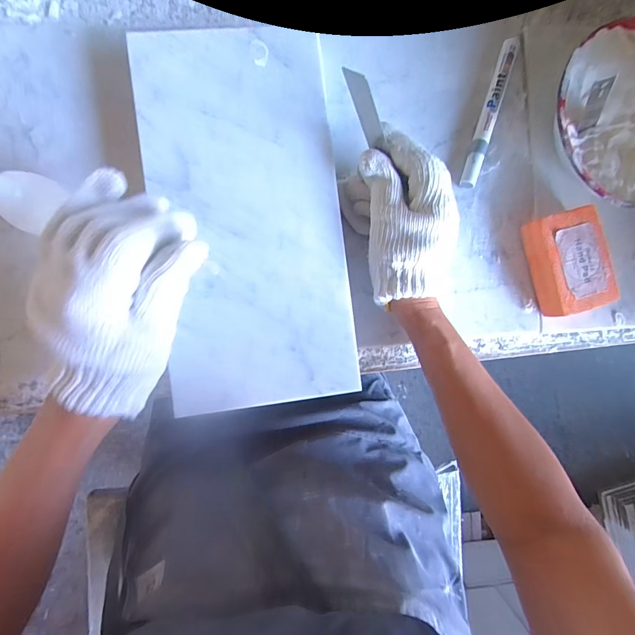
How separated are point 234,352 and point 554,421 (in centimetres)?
135.7

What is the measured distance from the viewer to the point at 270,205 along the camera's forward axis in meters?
0.294

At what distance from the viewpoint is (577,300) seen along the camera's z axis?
1.085 ft

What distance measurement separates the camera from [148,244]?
0.682 feet

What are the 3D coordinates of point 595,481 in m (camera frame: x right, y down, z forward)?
(0.947, 0.559, 1.232)

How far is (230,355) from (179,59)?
0.240 metres

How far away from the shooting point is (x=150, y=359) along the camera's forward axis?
0.226m

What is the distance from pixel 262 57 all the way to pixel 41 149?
0.681 feet

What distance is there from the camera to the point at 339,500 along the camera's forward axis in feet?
1.117

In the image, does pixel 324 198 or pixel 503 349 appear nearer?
pixel 324 198

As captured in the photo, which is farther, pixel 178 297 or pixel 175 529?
pixel 175 529

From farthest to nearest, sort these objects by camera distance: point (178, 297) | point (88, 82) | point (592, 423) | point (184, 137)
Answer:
point (592, 423) → point (88, 82) → point (184, 137) → point (178, 297)

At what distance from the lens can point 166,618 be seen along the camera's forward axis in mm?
253

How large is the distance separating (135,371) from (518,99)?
1.390 feet

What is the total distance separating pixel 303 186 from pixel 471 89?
0.206 meters

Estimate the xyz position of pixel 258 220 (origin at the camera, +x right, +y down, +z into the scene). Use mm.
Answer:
(-48, -79, 293)

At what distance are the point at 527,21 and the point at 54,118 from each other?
0.469 metres

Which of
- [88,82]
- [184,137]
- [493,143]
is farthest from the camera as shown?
[493,143]

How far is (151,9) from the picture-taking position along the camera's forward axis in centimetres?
33.5

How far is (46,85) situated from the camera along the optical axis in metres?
0.316

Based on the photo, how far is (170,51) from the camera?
28.8cm

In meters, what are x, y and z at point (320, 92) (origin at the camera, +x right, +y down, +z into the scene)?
(0.003, -0.187, 0.300)

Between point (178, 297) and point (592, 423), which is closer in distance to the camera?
point (178, 297)
